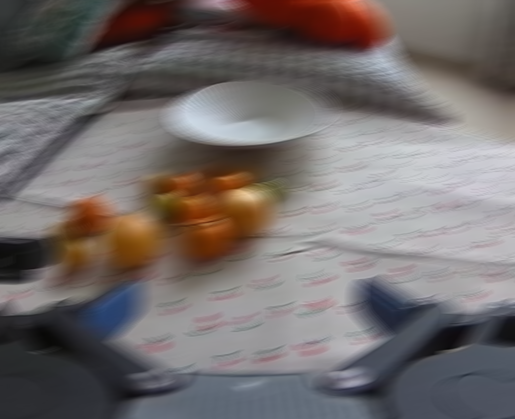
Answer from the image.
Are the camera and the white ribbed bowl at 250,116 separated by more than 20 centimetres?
Yes.

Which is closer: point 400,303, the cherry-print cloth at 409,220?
Point 400,303.

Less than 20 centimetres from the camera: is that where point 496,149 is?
No.

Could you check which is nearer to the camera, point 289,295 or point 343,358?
Point 343,358.

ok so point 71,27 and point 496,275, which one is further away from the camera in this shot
Point 71,27.

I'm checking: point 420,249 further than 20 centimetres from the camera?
Yes.

